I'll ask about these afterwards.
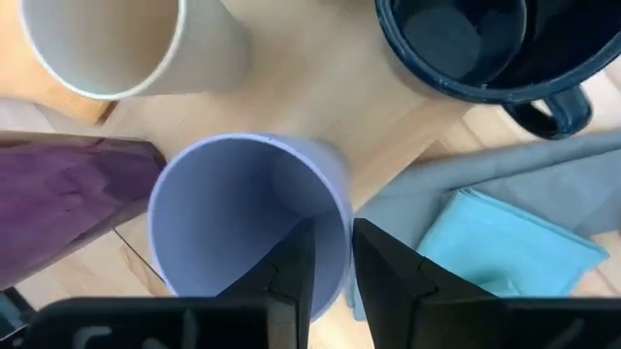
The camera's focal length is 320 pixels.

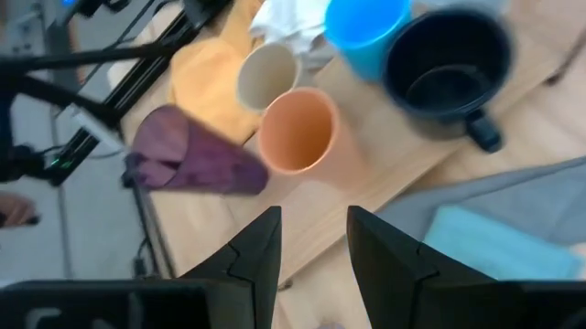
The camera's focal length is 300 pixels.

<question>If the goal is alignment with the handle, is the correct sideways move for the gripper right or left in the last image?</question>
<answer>Right</answer>
